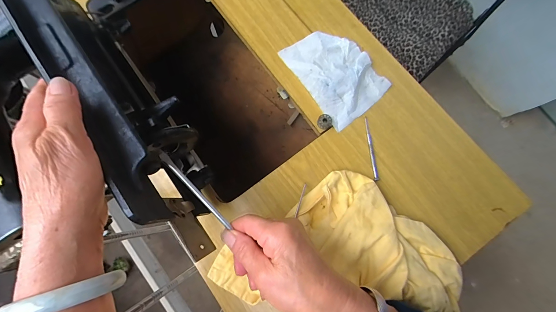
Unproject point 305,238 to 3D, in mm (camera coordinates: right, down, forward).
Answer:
(26, 78, 245)

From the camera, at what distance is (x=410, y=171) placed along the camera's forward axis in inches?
14.84

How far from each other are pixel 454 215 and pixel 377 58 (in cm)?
26.1

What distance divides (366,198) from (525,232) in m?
1.135

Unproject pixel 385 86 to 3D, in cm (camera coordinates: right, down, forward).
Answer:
(16.6, -10.8, 40.3)

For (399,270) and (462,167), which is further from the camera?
(462,167)

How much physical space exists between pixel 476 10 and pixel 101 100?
1.028 metres

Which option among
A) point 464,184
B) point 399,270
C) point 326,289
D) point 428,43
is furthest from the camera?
point 428,43

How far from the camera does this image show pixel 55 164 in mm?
176

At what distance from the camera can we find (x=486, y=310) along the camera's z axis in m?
0.991

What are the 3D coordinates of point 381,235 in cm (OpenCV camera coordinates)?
(12.8, 9.8, 32.2)

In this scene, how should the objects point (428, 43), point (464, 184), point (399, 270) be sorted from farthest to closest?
1. point (428, 43)
2. point (464, 184)
3. point (399, 270)

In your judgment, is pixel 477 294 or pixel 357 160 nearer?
pixel 357 160

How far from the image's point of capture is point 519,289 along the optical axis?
1010 mm

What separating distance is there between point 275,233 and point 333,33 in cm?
35.0

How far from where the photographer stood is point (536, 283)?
1022mm

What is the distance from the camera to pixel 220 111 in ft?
2.071

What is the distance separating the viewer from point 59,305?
0.525 feet

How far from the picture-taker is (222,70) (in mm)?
633

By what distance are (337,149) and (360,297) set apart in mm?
207

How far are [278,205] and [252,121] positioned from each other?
0.284 m

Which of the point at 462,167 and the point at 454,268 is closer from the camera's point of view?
the point at 454,268

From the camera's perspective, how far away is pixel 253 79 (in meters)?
0.605
